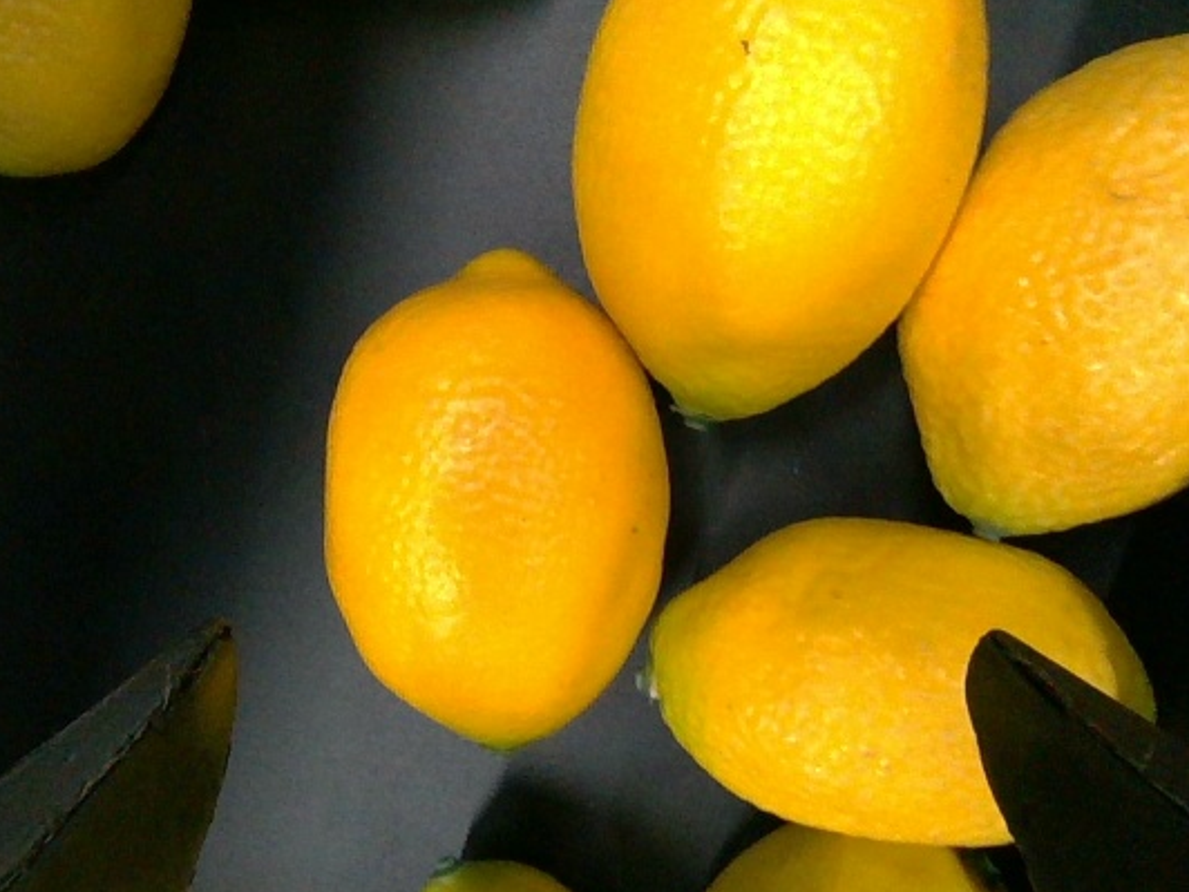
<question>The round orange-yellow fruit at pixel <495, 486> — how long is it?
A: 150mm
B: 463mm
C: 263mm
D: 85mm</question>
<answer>D</answer>
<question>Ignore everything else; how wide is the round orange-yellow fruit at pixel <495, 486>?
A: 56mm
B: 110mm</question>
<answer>A</answer>
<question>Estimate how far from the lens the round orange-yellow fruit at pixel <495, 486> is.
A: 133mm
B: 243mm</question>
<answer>A</answer>
